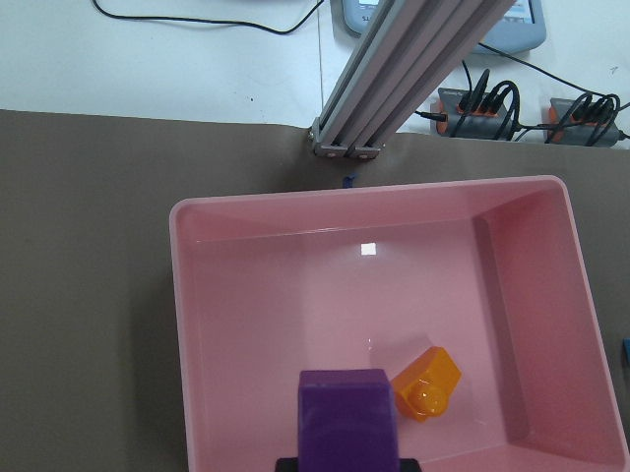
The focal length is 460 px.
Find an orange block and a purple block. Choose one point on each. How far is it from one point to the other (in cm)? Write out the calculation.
Orange block: at (423, 387), depth ~ 38.7 cm
Purple block: at (346, 420), depth ~ 14.4 cm
Offset across the image ~ 10.7 cm
Depth offset = 38.7 - 14.4 = 24.3 cm
Straight-line distance = sqrt(offset across the image**2 + depth offset**2) = sqrt(10.7**2 + 24.3**2) = 26.6 cm
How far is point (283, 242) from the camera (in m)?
0.43
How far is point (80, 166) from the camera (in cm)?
40.1
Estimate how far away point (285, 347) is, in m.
0.41
